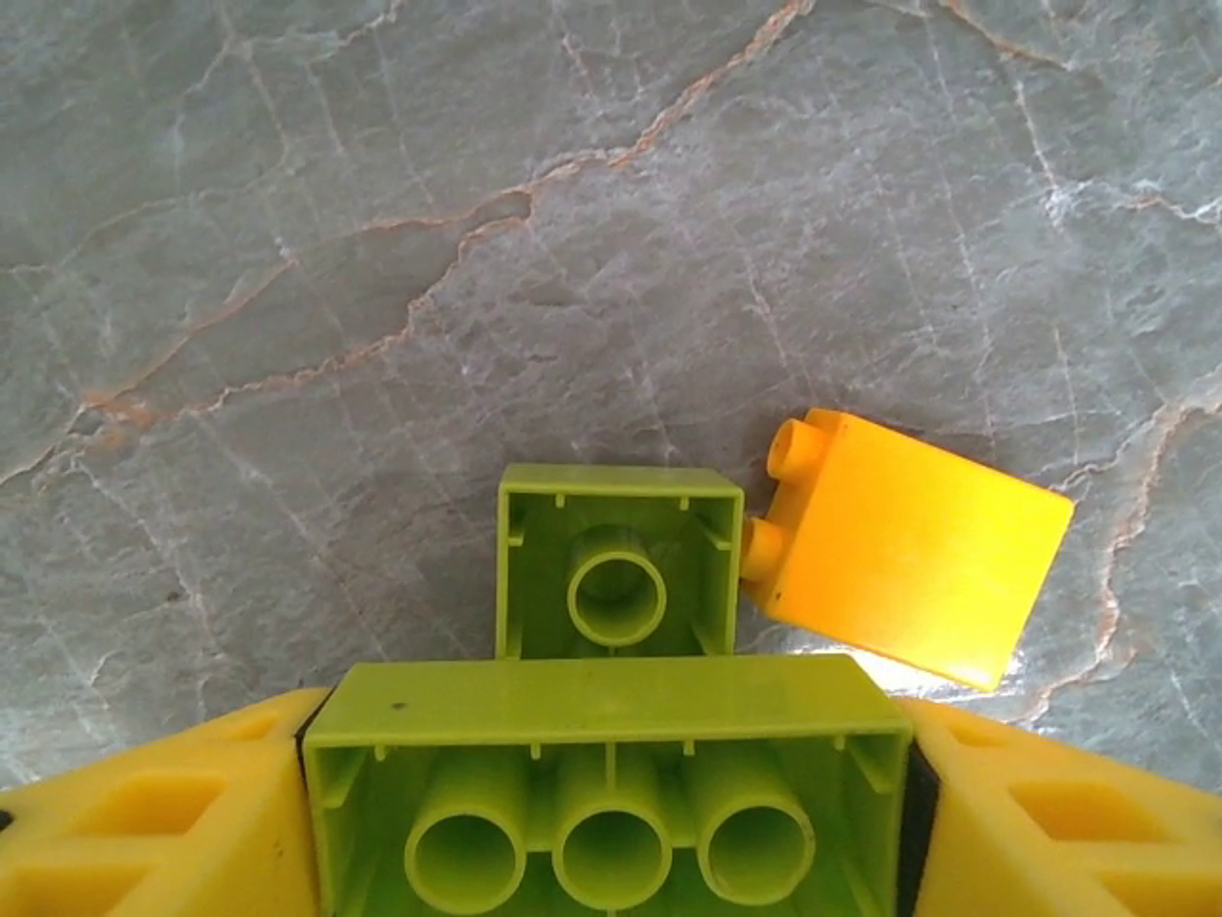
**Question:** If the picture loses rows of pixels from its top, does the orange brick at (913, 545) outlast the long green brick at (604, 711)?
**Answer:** no

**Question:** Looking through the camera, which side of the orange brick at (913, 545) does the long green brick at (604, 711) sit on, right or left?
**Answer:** left

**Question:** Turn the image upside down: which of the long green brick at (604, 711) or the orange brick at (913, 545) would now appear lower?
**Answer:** the orange brick

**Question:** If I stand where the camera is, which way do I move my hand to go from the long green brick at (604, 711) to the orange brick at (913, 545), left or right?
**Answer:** right

